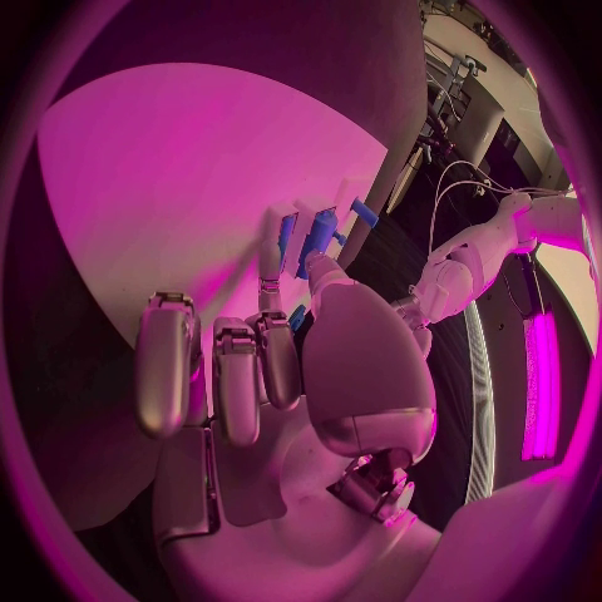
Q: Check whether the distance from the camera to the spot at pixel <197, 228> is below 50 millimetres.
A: no
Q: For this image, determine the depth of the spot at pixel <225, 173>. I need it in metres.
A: 0.071
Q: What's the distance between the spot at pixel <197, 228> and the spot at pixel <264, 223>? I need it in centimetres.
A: 5.3
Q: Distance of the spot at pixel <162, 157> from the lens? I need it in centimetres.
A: 4.3
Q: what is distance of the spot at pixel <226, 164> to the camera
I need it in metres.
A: 0.069
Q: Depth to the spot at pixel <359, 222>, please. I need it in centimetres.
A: 39.6
